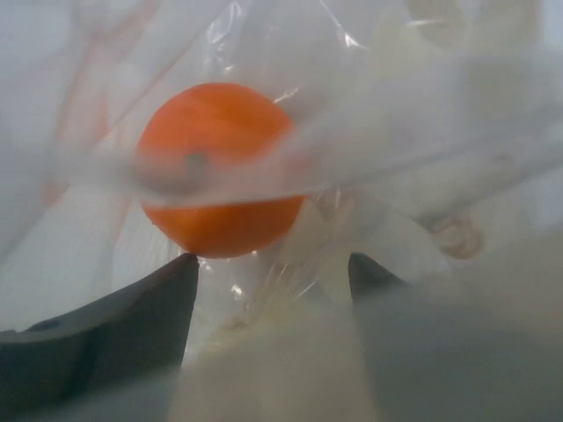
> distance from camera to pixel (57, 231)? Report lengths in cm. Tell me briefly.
In this image, the depth of pixel (57, 231) is roughly 20.9cm.
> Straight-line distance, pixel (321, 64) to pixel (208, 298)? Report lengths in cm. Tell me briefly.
The direct distance between pixel (321, 64) and pixel (208, 298) works out to 13.4cm.
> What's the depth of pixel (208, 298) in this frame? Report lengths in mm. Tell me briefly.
Along the camera's viewing axis, pixel (208, 298) is 185mm out.
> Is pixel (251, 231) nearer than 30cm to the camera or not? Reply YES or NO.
YES
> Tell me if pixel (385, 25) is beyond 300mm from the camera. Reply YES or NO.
NO
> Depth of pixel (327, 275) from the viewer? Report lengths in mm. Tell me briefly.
The camera sees pixel (327, 275) at a depth of 169mm.
